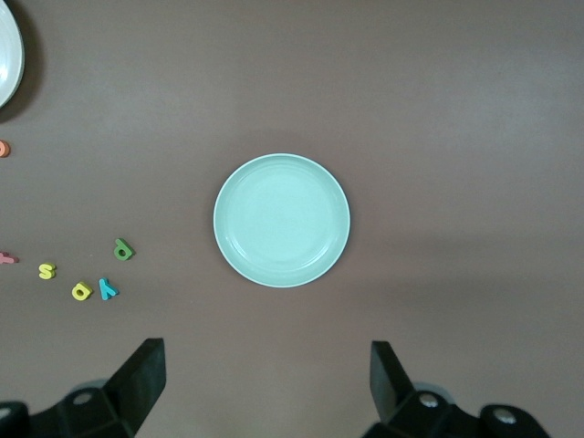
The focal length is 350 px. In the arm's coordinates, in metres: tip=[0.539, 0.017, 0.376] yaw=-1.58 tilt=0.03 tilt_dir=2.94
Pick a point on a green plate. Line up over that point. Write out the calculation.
Green plate: pixel (280, 216)
Spot straight below the gripper: (286, 223)
Gap right in the picture ≈ -0.009 m
Gap up in the picture ≈ 0.010 m
Picture right, in the arm's axes = (cos(yaw), sin(yaw)) = (cos(-1.58), sin(-1.58)) = (-0.009, -1.000)
Picture up, in the arm's axes = (-sin(yaw), cos(yaw)) = (1.000, -0.009)
Move = gap right * picture right + gap up * picture up = -0.009 * (-0.009, -1.000) + 0.010 * (1.000, -0.009) = (0.010, 0.009) m
Goal = tip + move = (0.539, 0.017) + (0.010, 0.009) = (0.549, 0.026) m
Distance to move = sqrt(0.010^2 + 0.009^2) = 0.013 m
Lined up before the move (within 0.02 m)? 0.013 < 0.02, so yes
